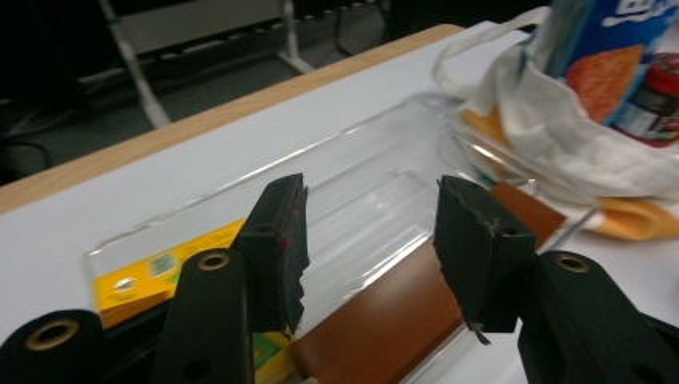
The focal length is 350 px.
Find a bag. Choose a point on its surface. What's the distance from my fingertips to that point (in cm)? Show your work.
Where the fingertips would meet: pixel (369, 215), depth ≈ 11.4 cm
Bag: pixel (522, 108), depth ≈ 27.0 cm
Ahead = object depth − fingertip depth = 27.0 − 11.4 = 15.6 cm
Right of the fingertips ≈ 13.3 cm
Down from the fingertips ≈ -7.3 cm
Straight-line distance = √(ahead² + right² + down²) = √(15.6² + 13.3² + (-7.3)²) = 21.8 cm
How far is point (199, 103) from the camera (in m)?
1.623
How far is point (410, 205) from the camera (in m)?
0.313
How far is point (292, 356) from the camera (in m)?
0.166
